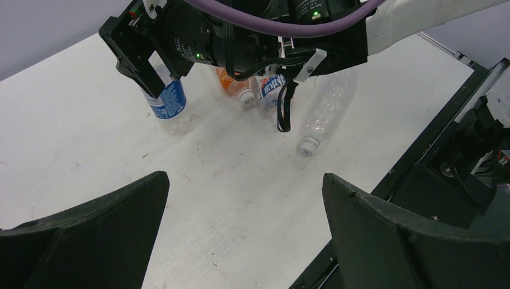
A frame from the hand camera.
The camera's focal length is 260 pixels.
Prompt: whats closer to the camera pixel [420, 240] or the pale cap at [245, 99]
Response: pixel [420, 240]

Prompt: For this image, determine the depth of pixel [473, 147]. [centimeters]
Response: 48.8

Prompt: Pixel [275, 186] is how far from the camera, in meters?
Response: 0.483

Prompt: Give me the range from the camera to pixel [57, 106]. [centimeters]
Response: 53.3

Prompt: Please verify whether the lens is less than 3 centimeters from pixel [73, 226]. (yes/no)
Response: no

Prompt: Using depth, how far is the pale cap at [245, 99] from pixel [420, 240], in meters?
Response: 0.474

